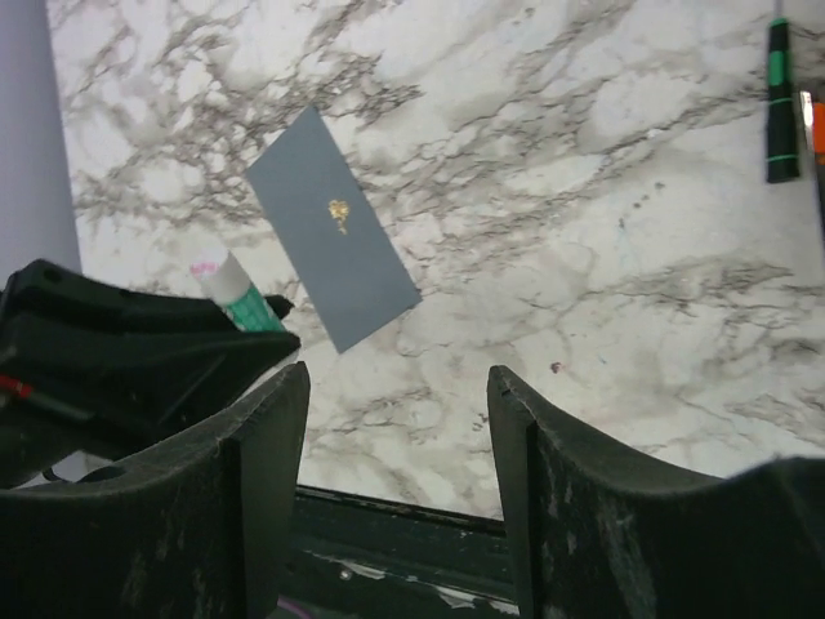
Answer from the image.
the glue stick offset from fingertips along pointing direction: 8.3cm
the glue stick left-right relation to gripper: left
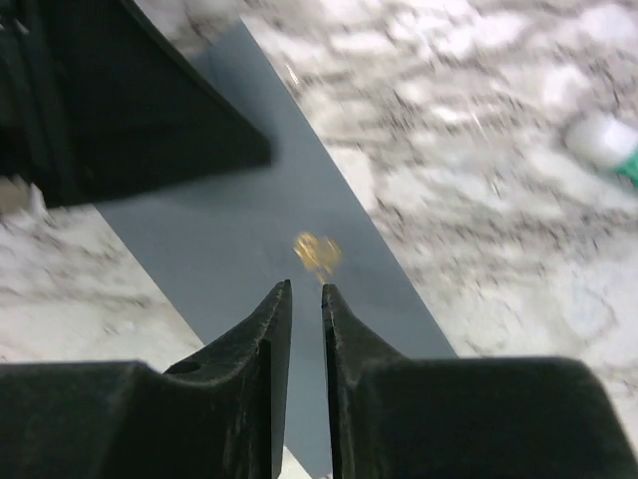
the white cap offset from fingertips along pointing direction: 5.7cm
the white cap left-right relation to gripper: right
